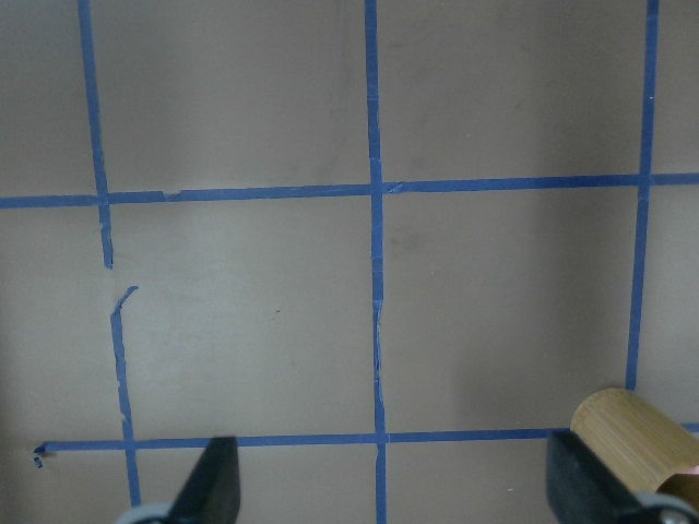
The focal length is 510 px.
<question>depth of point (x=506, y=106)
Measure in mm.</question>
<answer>approx. 436 mm</answer>
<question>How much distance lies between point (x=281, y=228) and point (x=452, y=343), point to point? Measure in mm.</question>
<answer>approx. 190 mm</answer>
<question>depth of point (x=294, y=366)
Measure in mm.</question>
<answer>approx. 478 mm</answer>
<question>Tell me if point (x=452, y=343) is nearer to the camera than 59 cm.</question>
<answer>yes</answer>
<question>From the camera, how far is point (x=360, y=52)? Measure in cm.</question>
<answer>approx. 42.9 cm</answer>
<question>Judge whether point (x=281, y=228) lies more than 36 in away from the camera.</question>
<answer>no</answer>
